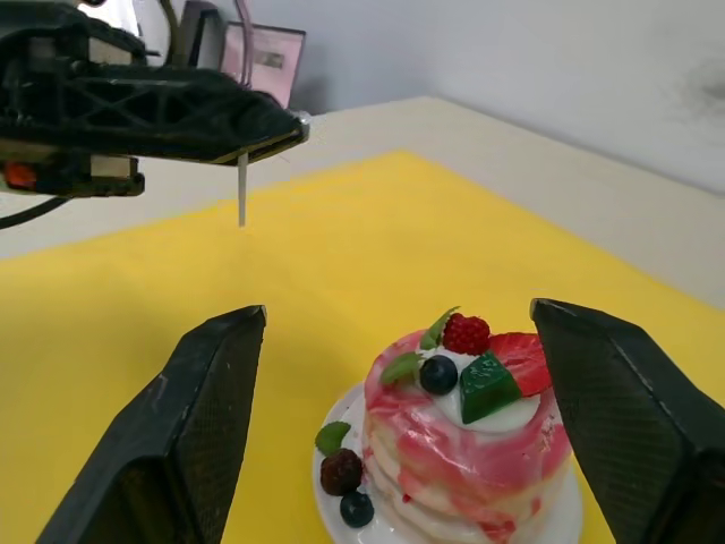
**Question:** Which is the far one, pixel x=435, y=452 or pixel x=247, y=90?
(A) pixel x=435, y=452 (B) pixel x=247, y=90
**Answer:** (A) pixel x=435, y=452

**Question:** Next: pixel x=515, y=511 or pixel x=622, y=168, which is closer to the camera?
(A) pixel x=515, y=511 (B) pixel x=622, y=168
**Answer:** (A) pixel x=515, y=511

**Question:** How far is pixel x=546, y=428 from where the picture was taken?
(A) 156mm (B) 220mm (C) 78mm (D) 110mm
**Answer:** (A) 156mm

